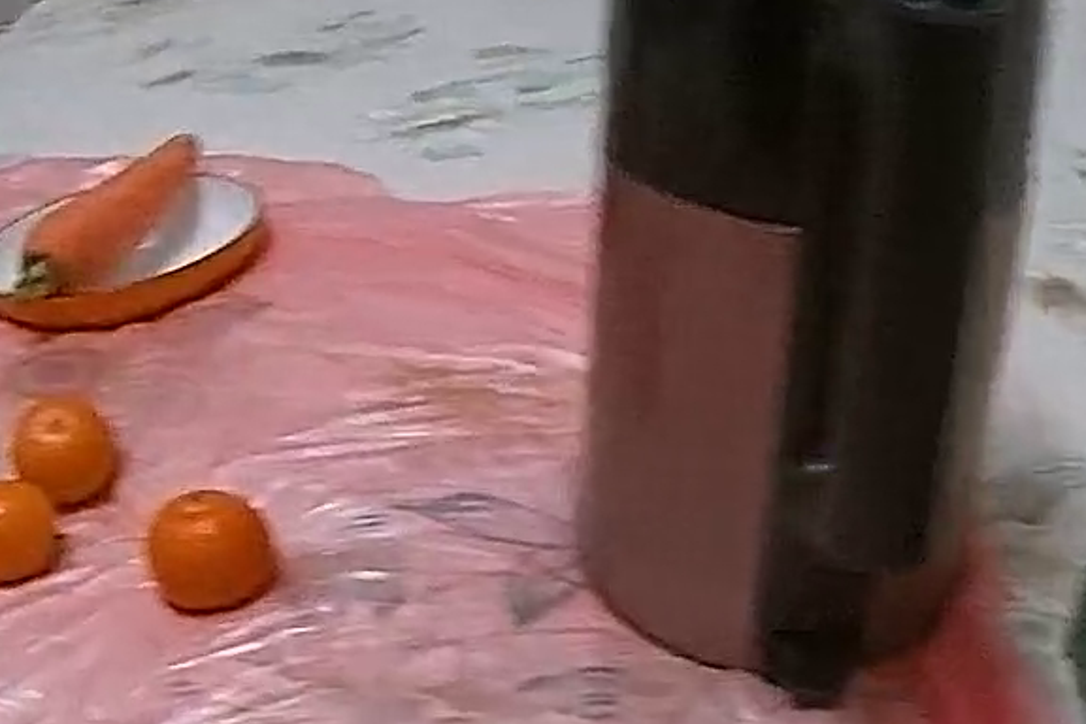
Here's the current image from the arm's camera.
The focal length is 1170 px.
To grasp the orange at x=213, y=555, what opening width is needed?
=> Around 4.2 cm.
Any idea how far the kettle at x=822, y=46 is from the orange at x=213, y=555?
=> Around 25.0 cm.
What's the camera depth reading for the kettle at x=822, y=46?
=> Around 25.3 cm.
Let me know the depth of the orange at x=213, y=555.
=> Around 38.2 cm.
